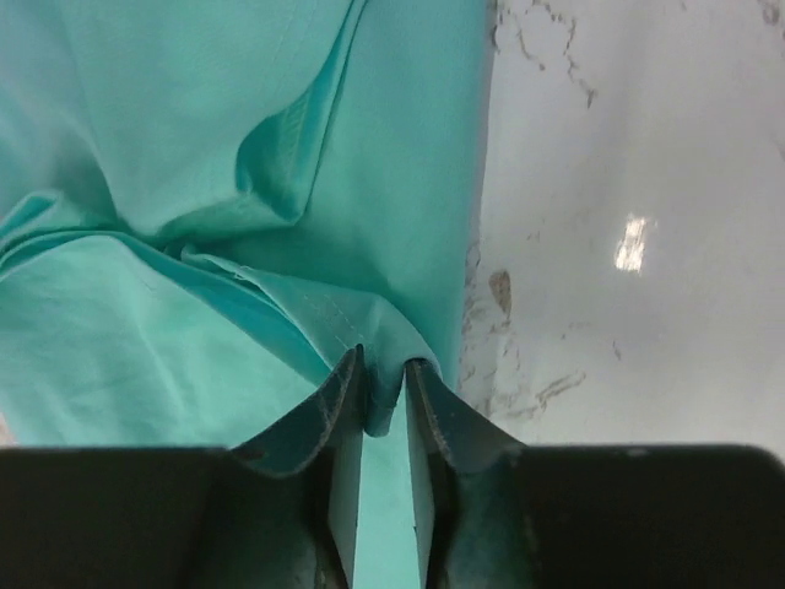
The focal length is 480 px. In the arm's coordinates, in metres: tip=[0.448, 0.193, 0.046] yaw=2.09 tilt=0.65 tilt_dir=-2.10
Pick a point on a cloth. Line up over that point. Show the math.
Cloth: at (238, 178)
Going straight down, the gripper lands at: (385, 360)
Error right in the picture ≈ -0.051 m
Error up in the picture ≈ 0.054 m
Picture right, in the arm's axes = (cos(yaw), sin(yaw)) = (cos(2.09), sin(2.09)) = (-0.496, 0.868)
Picture up, in the arm's axes = (-sin(yaw), cos(yaw)) = (-0.868, -0.496)
Move = error right × picture right + error up × picture up = -0.051 × (-0.496, 0.868) + 0.054 × (-0.868, -0.496) = (-0.022, -0.071) m
New position = tip + move = (0.448, 0.193) + (-0.022, -0.071) = (0.426, 0.122) m
Length of the move = √((-0.022)² + (-0.071)²) = 0.074 m
Lined up already (within 0.02 m)? 0.074 ≥ 0.02, so no
